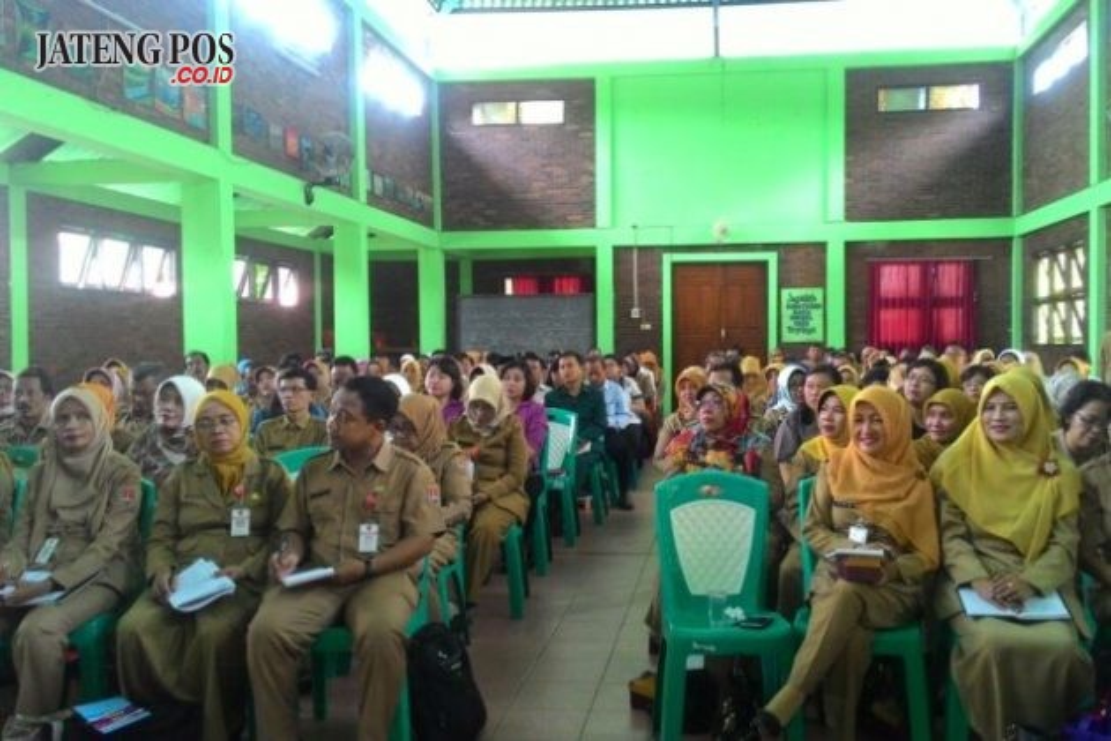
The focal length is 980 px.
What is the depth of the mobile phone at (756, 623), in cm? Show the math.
Opposite edges: (735, 623), (772, 622)
True span across the view ≈ 11.8 cm
Span in the image = √((772 − 735)² + (623 − 622)²) = 37 px
Depth = focal length × true span ÷ span in the image = 980 × 11.8 ÷ 37 = 312.5 cm
